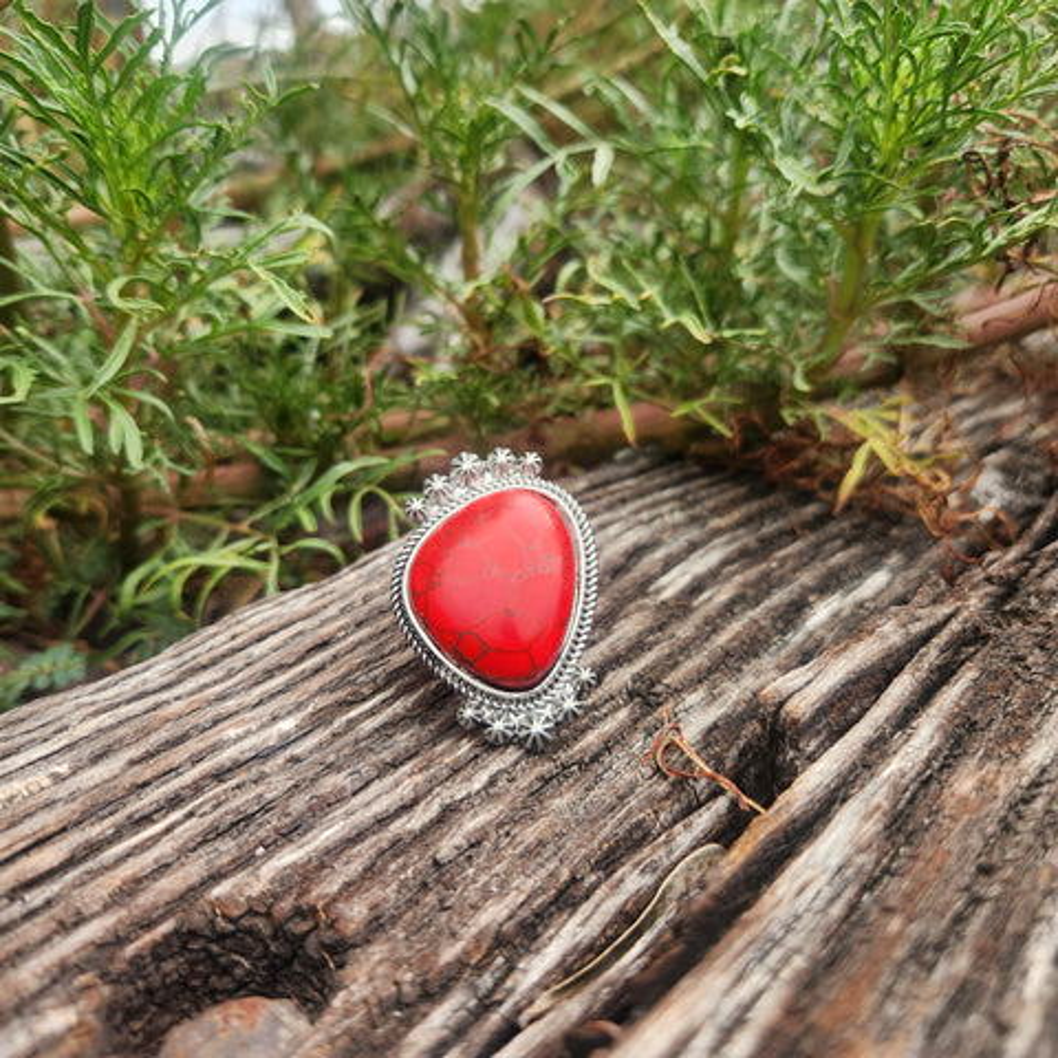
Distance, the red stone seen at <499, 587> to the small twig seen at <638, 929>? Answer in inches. 1.8
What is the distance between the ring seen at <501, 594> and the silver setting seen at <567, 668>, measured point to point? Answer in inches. 0.5
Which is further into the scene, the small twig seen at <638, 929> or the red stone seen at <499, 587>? red stone
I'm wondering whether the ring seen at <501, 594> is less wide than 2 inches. yes
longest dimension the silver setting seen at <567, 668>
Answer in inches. 1.4
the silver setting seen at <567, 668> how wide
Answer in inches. 1.0
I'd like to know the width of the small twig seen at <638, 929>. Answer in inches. 0.1
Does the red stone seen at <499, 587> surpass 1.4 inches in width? no
